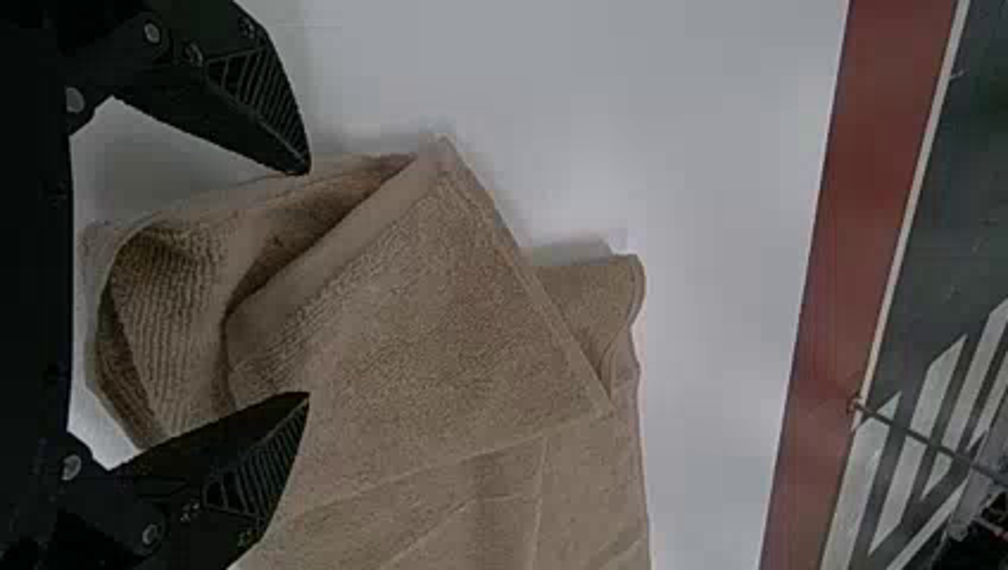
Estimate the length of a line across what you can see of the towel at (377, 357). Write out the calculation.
Actual size ≈ 28.9 cm
Edges: (88, 362), (632, 353)
Size in the image = sqrt((632 - 88)^2 + (362 - 353)^2) = 544 px
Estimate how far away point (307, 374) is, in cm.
22.4
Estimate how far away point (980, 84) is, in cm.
245.8
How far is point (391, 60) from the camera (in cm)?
21.5
